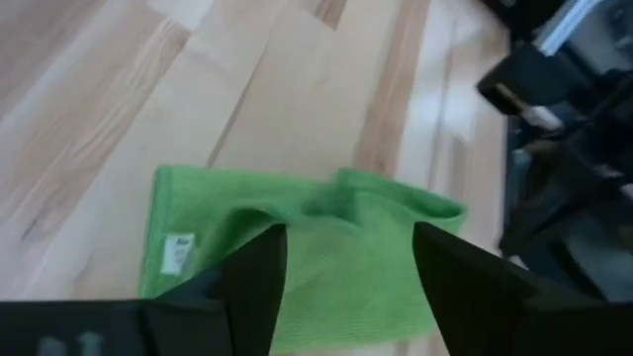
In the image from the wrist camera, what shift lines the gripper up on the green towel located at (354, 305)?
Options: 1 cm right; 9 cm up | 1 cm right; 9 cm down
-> 1 cm right; 9 cm down
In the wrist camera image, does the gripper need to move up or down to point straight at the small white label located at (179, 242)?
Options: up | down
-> down
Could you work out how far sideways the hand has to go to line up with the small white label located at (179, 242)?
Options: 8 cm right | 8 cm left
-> 8 cm left
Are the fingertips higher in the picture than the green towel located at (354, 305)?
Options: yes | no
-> yes
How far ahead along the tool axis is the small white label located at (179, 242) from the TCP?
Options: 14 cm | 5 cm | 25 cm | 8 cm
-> 5 cm
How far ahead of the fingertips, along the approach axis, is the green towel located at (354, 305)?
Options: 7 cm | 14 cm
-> 7 cm
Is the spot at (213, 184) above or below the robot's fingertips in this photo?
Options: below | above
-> above
